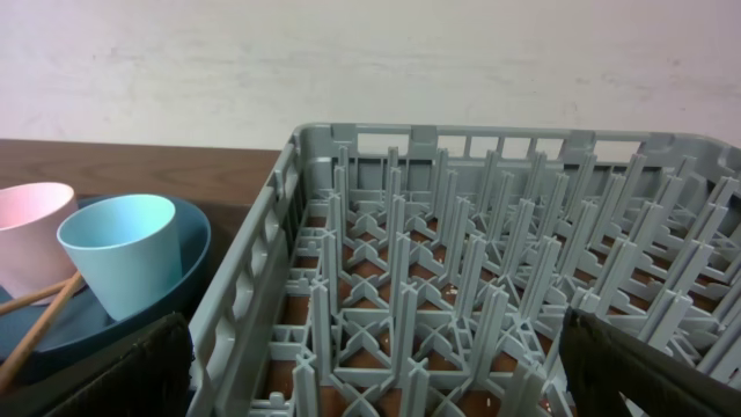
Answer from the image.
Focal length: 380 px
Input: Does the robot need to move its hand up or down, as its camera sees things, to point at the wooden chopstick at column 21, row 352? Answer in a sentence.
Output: Go down to aim at the wooden chopstick at column 21, row 352.
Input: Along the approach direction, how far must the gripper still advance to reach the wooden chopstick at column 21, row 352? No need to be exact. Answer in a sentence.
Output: It's 86mm.
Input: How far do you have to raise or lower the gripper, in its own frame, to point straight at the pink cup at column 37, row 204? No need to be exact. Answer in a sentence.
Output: The gripper's vertical error to the pink cup at column 37, row 204, expressed in its own frame, is 55mm down.
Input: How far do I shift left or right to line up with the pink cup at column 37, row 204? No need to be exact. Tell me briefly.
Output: 275mm to the left, more or less.
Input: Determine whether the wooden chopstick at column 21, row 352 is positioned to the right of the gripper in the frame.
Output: No.
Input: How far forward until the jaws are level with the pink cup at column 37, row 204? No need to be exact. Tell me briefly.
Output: 208mm in the pointing direction.
